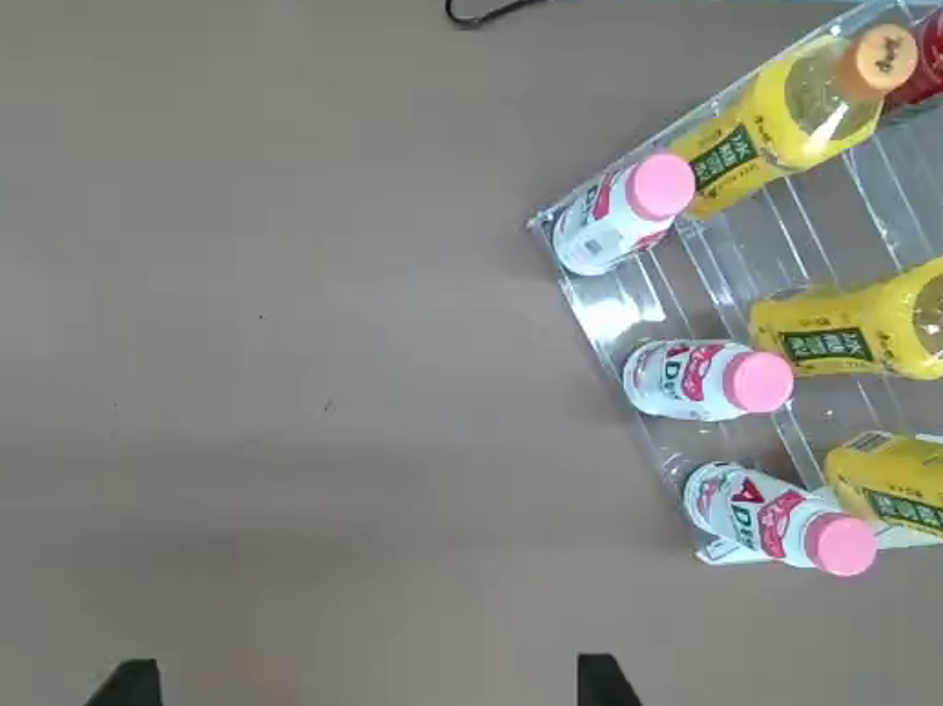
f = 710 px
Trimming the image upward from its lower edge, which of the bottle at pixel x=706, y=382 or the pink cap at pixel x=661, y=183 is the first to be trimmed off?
the bottle
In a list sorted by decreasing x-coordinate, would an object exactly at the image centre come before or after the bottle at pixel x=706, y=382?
after
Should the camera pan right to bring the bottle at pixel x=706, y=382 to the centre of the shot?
yes
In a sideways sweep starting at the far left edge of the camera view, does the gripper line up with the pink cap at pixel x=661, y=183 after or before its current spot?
after
